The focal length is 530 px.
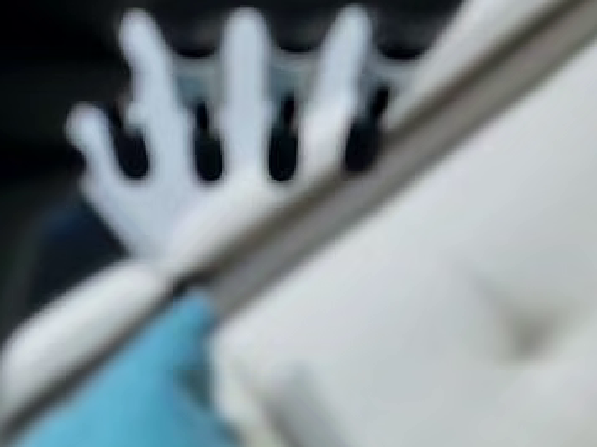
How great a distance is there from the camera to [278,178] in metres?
0.164

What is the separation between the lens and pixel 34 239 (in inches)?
3.04

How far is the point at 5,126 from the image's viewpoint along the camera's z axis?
0.064 metres

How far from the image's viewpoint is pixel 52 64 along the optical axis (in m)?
0.063

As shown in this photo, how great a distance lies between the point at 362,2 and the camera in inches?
3.25

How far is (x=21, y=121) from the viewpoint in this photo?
0.064 m

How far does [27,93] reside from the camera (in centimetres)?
6.3

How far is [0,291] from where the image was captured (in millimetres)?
78

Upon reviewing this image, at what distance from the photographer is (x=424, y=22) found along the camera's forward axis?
88 millimetres
